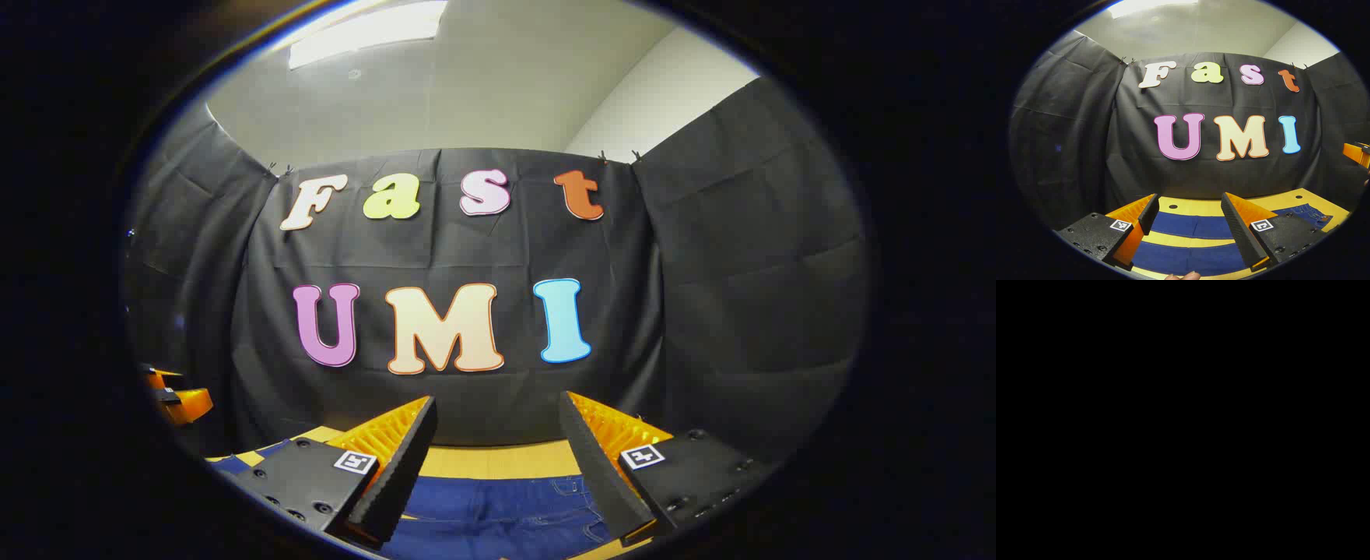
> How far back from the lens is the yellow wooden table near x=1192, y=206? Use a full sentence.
In this image, the depth of the yellow wooden table near x=1192, y=206 is roughly 72.0cm.
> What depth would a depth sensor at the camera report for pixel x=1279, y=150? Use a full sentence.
The z-distance from the camera to pixel x=1279, y=150 is 74.7cm.
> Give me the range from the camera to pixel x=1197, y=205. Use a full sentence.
From the viewpoint of this photo, pixel x=1197, y=205 is 74.3cm away.
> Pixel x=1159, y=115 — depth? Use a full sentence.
From the viewpoint of this photo, pixel x=1159, y=115 is 93.8cm away.
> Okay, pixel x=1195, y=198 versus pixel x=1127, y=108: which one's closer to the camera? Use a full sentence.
Between pixel x=1195, y=198 and pixel x=1127, y=108, the one closer to the camera is pixel x=1195, y=198.
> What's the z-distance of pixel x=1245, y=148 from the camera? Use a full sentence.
The distance from the camera to pixel x=1245, y=148 is 79.4cm.
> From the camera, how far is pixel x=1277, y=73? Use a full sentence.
The range from the camera to pixel x=1277, y=73 is 80.7cm.
